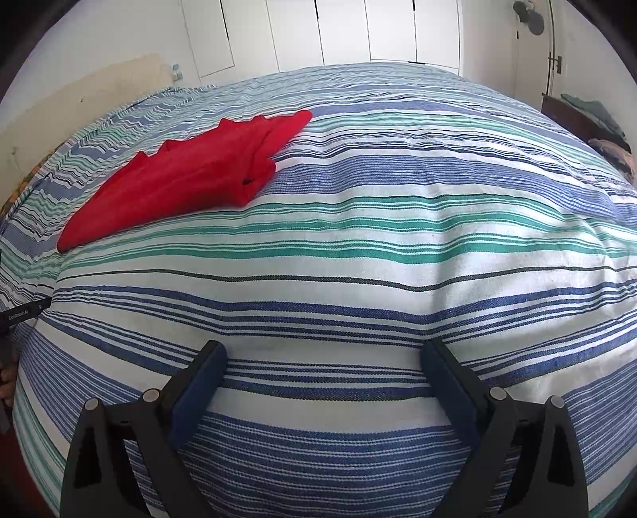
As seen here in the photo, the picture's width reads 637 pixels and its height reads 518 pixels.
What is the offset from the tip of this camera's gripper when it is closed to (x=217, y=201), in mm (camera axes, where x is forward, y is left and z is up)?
(40, 81, 91)

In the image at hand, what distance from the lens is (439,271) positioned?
0.361 feet

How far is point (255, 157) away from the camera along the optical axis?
0.652 ft

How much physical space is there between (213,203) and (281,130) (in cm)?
12.9

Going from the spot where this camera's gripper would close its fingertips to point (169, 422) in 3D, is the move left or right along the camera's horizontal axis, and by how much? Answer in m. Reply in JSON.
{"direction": "left", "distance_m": 0.046}

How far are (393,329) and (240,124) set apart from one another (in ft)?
1.065

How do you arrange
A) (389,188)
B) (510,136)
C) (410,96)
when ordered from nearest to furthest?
(389,188) < (510,136) < (410,96)

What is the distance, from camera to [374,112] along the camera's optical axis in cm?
27.4

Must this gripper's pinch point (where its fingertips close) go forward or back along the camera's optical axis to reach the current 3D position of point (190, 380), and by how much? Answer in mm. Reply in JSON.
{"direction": "back", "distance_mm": 58}

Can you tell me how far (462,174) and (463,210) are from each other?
0.051m

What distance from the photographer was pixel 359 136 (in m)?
0.226

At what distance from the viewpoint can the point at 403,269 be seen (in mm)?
113

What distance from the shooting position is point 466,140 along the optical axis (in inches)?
7.98

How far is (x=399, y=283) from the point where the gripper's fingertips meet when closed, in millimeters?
51

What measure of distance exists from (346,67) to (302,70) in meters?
0.268

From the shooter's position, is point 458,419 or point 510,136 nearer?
point 458,419

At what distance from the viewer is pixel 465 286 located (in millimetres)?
101

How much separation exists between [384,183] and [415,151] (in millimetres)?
70

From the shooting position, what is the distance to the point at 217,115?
42.6 cm

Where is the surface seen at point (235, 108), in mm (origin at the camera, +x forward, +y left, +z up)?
(434, 193, 369)

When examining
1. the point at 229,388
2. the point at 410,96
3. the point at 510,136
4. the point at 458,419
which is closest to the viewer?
the point at 458,419

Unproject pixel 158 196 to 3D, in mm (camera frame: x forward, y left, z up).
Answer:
(177, 147, 69)

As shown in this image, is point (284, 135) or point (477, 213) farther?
point (284, 135)

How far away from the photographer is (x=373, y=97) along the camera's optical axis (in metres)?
0.324

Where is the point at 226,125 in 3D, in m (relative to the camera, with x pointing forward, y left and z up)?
(0.294, 0.140, 0.217)

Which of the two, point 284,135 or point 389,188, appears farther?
point 284,135

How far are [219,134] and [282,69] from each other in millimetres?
1949
